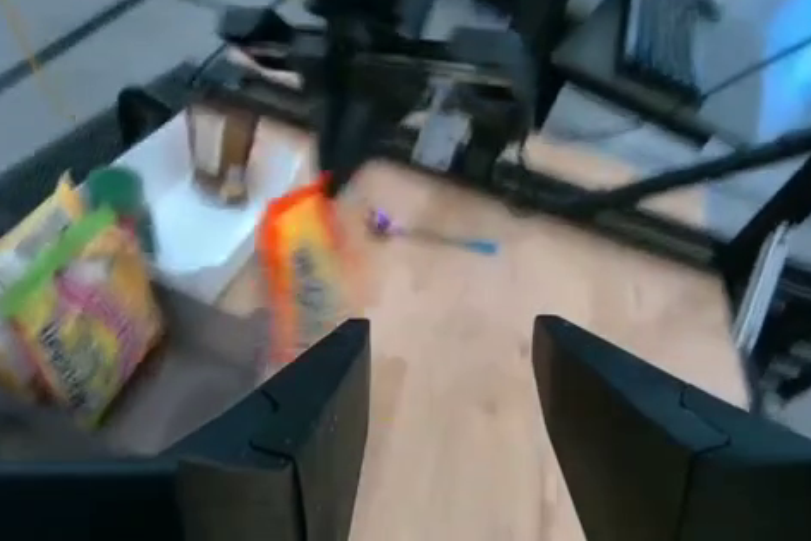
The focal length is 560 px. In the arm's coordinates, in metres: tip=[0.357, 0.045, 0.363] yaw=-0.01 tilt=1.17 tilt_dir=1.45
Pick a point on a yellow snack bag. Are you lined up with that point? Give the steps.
Yellow snack bag: pixel (62, 304)
Where the gripper would land, going straight down: below the image
Error right in the image ≈ -0.175 m
Error up in the image ≈ 0.166 m
Image right, in the arm's axes = (cos(yaw), sin(yaw)) = (cos(-0.01), sin(-0.01)) = (1.000, -0.010)
Image up, in the arm's axes = (-sin(yaw), cos(yaw)) = (0.010, 1.000)
Move = error right * image right + error up * image up = -0.175 * (1.000, -0.010) + 0.166 * (0.010, 1.000) = (-0.173, 0.168) m
Target = tip + move = (0.357, 0.045) + (-0.173, 0.168) = (0.184, 0.213) m
Distance to move = sqrt((-0.173)^2 + 0.168^2) = 0.241 m
Lined up (within 0.02 m)? 0.241 >= 0.02, so no
